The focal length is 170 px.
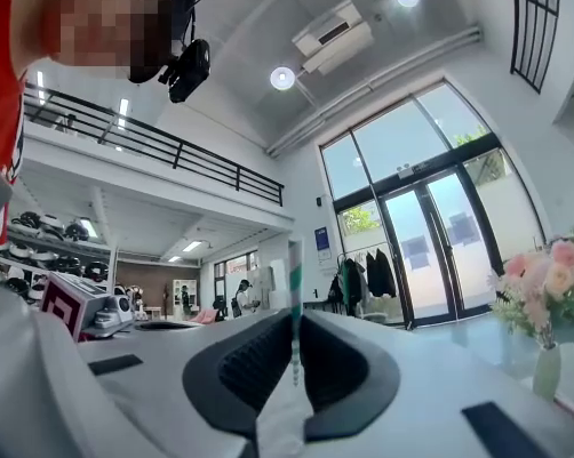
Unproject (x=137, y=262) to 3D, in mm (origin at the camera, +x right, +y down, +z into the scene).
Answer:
(-5623, 1306, 5393)

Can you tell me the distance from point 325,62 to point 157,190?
13.379 ft

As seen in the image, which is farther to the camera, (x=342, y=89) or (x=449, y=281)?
(x=342, y=89)

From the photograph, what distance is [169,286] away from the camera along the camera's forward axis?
5.992 metres

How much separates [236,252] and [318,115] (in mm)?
4819

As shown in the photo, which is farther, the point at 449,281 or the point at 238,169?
the point at 238,169

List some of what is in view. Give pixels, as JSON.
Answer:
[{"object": "straw", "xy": [293, 304]}]

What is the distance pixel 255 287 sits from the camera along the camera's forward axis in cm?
395.8

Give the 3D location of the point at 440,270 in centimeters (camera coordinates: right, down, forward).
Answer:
(252.5, 71.9, 223.3)

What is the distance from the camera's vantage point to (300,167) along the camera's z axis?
14.186 ft

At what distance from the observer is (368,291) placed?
108.66 inches

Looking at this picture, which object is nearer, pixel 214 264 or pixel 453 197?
pixel 453 197

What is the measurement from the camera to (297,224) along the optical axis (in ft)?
13.267

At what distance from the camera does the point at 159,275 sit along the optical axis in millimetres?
5840

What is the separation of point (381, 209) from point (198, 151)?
3.819m

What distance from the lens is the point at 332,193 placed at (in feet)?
12.884

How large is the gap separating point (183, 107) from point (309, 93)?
9.614 feet

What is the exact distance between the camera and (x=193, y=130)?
3.122 m
